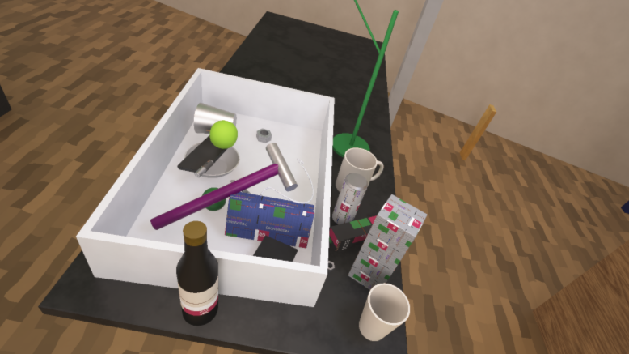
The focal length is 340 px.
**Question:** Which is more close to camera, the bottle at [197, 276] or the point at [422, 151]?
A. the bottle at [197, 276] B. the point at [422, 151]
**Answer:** A

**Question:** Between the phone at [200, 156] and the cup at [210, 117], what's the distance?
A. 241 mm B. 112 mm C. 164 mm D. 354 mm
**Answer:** B

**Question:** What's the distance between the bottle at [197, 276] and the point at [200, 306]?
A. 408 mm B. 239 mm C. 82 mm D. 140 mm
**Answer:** C

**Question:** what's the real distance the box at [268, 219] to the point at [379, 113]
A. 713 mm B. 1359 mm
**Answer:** A

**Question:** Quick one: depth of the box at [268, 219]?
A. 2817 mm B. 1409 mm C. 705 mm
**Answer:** C

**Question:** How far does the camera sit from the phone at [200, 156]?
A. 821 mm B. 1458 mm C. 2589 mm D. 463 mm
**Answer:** A

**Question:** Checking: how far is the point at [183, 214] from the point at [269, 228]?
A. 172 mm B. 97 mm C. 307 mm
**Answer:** A

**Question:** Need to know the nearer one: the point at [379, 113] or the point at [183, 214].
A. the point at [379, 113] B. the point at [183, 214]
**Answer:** B

